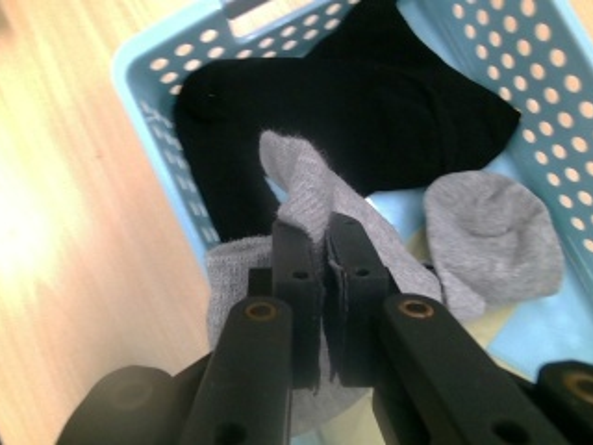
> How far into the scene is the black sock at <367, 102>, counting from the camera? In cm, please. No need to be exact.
26 centimetres
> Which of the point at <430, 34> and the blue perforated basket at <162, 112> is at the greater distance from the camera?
the point at <430, 34>
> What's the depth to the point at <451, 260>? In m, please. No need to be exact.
0.22 metres
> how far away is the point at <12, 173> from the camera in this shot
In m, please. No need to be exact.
0.27 metres
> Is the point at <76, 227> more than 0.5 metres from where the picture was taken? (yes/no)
no
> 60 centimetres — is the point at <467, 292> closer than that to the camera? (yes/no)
yes
